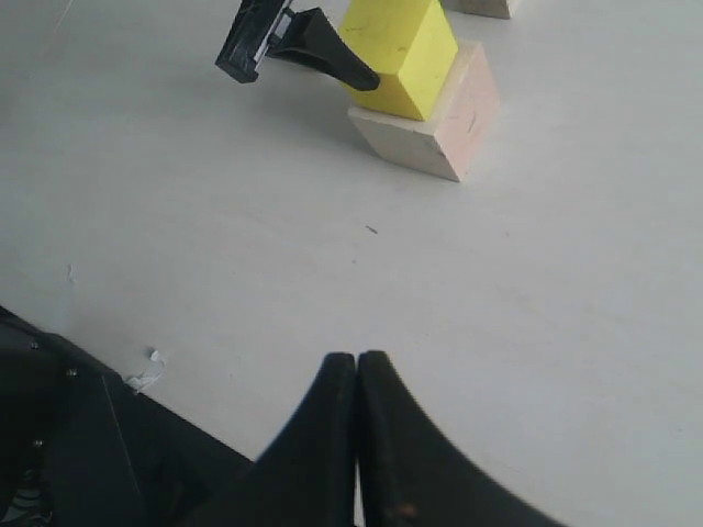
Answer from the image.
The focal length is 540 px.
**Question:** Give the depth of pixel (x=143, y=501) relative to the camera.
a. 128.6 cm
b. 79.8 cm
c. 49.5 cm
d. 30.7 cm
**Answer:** c

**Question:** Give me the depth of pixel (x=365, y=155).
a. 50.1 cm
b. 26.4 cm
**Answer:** a

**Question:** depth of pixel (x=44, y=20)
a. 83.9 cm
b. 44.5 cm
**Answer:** a

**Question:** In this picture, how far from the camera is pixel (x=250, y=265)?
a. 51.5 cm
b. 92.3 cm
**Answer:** a

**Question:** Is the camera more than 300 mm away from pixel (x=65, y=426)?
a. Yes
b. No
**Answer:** a

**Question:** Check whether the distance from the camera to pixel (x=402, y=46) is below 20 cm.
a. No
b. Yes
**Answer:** a

